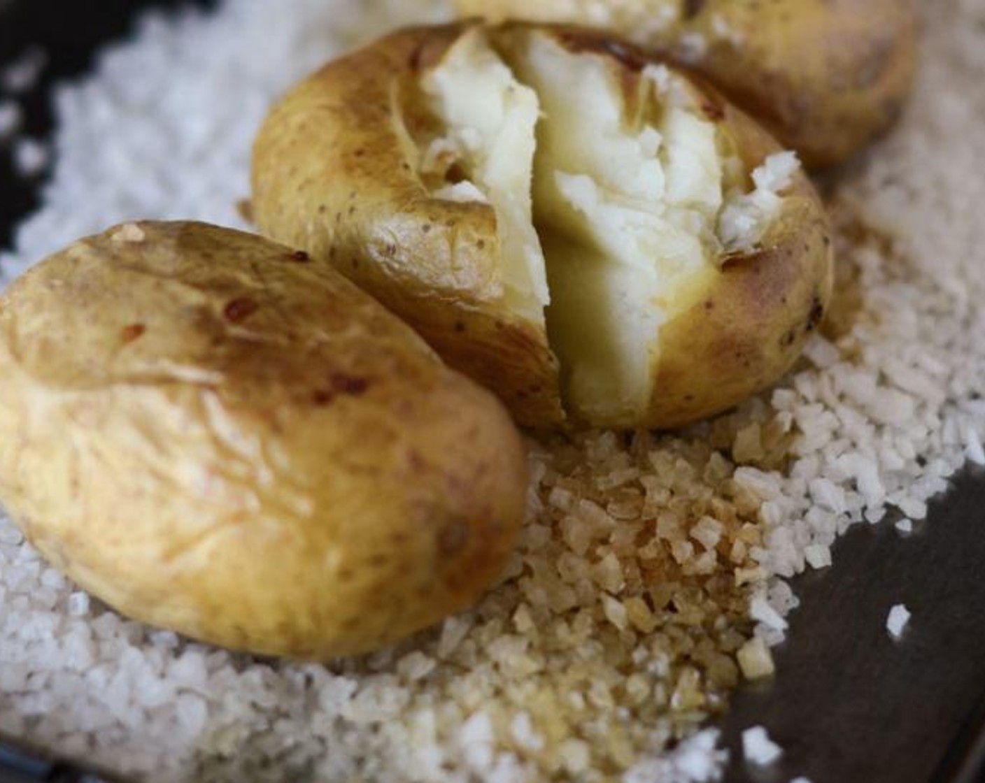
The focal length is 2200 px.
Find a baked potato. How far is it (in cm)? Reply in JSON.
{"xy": [553, 219], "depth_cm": 33.7}
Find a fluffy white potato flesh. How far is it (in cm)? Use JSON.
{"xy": [594, 203], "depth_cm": 33.2}
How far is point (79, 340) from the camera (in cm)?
29.9
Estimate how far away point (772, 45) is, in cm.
38.0
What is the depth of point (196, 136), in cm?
41.7
